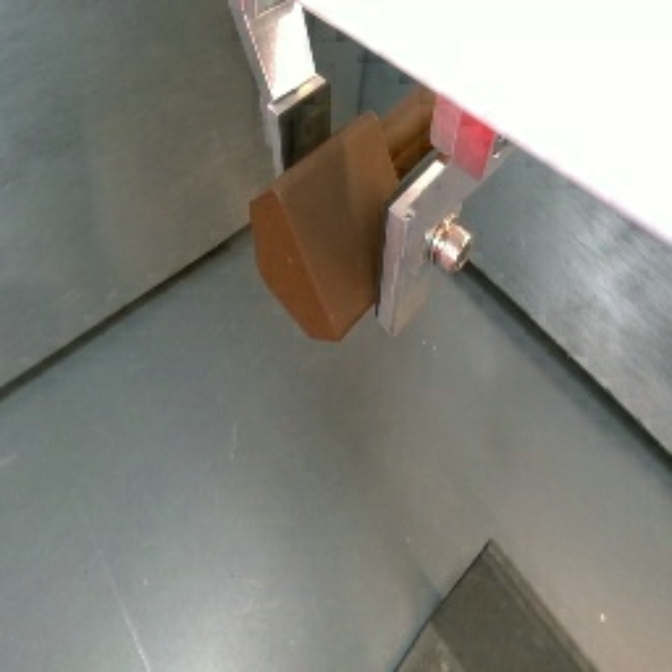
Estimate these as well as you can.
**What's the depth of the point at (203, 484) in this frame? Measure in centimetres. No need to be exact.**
21cm.

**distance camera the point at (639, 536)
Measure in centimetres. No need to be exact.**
Approximately 21cm.

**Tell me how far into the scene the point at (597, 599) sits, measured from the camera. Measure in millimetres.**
Somewhere near 197mm.

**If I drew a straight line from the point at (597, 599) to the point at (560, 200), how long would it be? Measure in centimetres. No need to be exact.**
The distance is about 17cm.

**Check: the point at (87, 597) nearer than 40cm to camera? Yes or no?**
yes

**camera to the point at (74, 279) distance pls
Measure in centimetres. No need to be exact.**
About 23cm.

